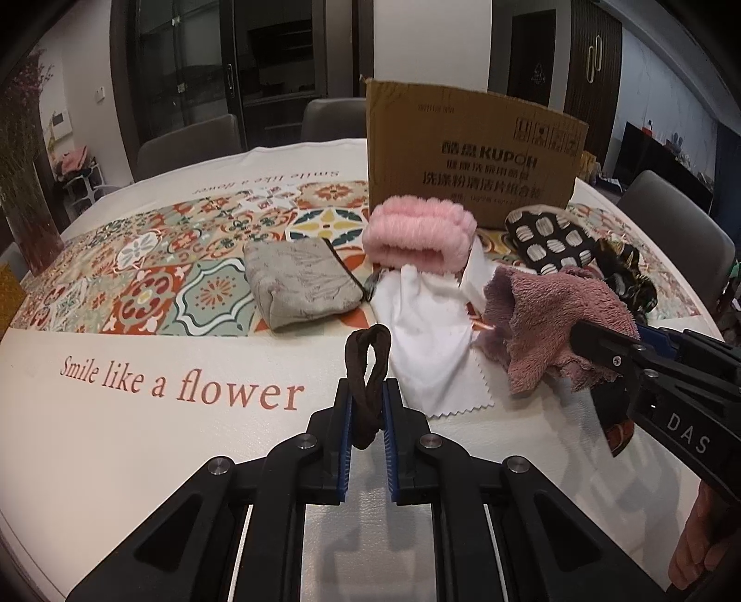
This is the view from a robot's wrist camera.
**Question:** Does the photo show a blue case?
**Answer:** nope

